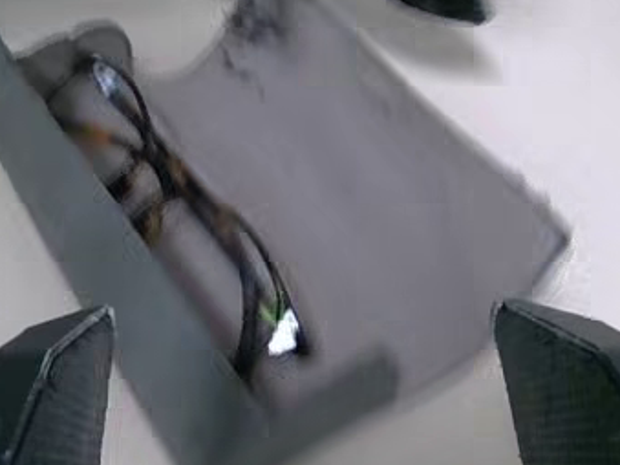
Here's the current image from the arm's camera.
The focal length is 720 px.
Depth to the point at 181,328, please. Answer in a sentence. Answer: The point at 181,328 appears at a camera distance of 6.4 in.
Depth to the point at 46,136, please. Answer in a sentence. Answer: The point at 46,136 appears at a camera distance of 7.9 in.
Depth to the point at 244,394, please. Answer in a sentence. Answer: The point at 244,394 appears at a camera distance of 6.0 in.
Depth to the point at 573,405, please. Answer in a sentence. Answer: The point at 573,405 appears at a camera distance of 3.2 in.
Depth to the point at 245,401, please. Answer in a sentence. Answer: The point at 245,401 appears at a camera distance of 6.0 in.
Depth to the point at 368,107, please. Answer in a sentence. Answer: The point at 368,107 appears at a camera distance of 10.1 in.
